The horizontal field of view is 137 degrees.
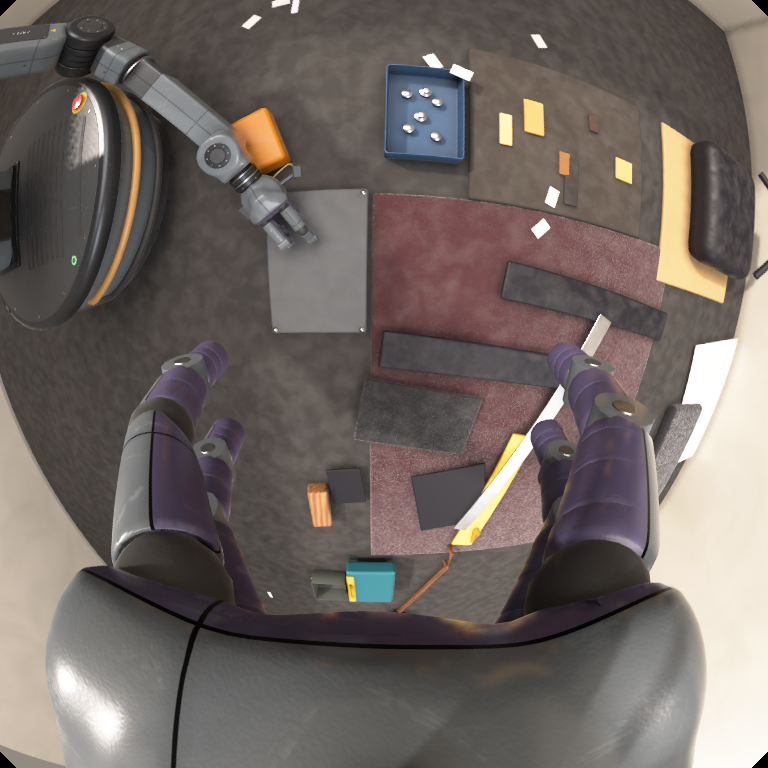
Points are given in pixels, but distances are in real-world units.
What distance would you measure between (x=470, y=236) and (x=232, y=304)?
22.16 inches

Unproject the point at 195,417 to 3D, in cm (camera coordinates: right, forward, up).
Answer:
(-6.4, 9.5, -1.1)

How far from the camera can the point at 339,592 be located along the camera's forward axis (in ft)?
3.910

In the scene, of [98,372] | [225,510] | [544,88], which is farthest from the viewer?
[98,372]

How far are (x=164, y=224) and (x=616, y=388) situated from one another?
0.878 meters

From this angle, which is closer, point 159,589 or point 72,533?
point 159,589

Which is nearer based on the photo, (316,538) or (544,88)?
(544,88)

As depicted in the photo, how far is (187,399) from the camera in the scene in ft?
0.307

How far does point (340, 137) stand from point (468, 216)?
1.063 feet

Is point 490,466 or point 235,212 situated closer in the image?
point 235,212

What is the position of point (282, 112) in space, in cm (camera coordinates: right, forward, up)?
(-22.0, 49.4, 58.8)

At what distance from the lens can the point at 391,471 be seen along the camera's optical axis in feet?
2.931

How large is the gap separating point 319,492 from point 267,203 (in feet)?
2.458

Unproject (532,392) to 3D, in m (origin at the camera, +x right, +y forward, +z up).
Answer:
(0.396, 0.792, -0.023)

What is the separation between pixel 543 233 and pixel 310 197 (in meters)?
0.519

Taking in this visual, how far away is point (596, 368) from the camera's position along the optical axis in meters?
0.104

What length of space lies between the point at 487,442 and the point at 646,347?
0.586 m

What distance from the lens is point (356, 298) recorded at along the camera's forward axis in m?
0.678

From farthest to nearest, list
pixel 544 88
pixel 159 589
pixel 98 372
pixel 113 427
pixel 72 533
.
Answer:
pixel 72 533 → pixel 113 427 → pixel 98 372 → pixel 544 88 → pixel 159 589

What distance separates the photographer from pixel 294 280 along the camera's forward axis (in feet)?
2.150

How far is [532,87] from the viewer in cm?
44.7

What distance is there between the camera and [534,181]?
55.6cm

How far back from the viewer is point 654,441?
896 mm
